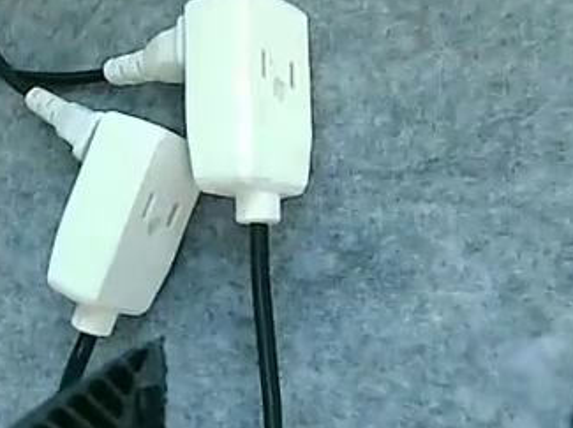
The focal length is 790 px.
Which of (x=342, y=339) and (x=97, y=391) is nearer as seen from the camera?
(x=97, y=391)

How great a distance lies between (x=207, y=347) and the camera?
219 mm

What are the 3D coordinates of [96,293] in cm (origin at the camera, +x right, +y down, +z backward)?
(-4.5, 1.9, -18.4)

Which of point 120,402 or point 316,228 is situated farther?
point 316,228

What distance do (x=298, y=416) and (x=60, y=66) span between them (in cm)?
13.1

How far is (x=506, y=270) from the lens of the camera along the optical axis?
197mm

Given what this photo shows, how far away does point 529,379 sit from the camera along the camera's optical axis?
0.191 meters

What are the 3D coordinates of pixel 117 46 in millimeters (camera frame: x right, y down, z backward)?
(-51, -51, -241)

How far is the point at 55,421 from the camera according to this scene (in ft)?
0.346

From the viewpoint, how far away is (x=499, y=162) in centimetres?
20.2

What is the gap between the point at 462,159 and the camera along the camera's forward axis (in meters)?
0.205

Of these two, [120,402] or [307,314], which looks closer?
[120,402]

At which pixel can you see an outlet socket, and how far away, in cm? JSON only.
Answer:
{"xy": [124, 210], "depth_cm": 18.3}

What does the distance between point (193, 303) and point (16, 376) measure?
0.061 metres

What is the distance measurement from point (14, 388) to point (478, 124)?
15.2 cm

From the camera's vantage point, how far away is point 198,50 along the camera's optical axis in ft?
0.601

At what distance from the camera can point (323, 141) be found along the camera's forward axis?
21.6 centimetres

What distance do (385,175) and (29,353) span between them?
4.63 inches
